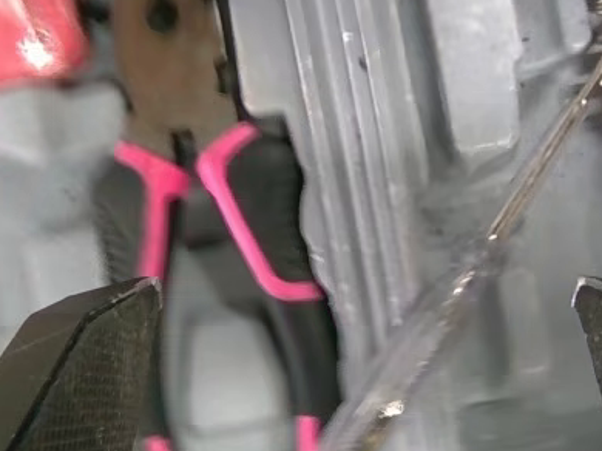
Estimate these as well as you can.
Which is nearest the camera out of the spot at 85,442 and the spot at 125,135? the spot at 85,442
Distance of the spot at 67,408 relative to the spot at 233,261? 3.4 in
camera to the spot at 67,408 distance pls 2.6 in
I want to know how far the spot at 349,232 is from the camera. 5.4 in
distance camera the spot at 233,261 5.9 in
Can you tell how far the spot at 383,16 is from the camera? 5.6 in
